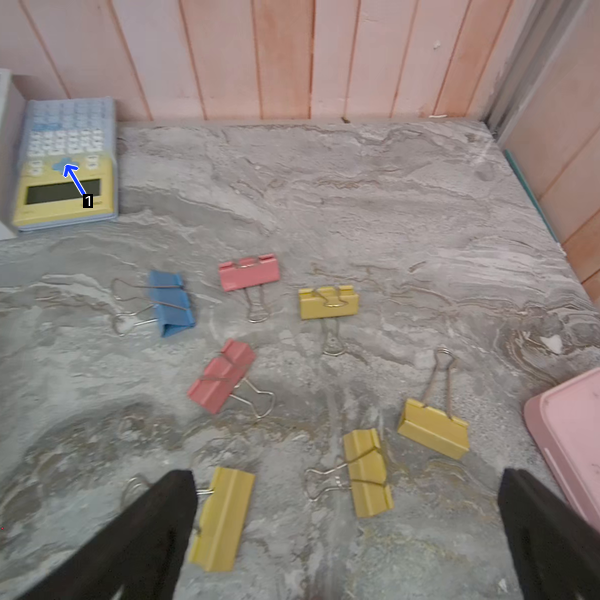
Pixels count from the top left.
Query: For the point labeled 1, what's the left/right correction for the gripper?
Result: The side-to-side move that centers the gripper on the point labeled 1 is 274 millimetres left.
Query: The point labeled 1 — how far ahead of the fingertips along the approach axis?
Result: The approach-axis offset between the TCP and the point labeled 1 is 275 millimetres.
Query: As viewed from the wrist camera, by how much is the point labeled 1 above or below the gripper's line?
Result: In the end effector frame, the vertical misalignment between the approach axis and the point labeled 1 is 48 millimetres up.
